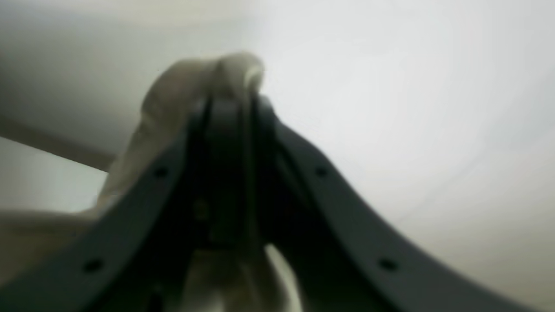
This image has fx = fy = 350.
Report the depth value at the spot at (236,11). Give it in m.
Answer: 0.417 m
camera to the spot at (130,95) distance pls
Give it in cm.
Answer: 50.7 cm
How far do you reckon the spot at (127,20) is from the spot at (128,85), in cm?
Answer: 10.4 cm
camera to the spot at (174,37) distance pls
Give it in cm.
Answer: 43.8 cm
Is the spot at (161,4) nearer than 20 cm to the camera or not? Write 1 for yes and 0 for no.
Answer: 0
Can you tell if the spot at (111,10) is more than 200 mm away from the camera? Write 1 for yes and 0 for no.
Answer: 1
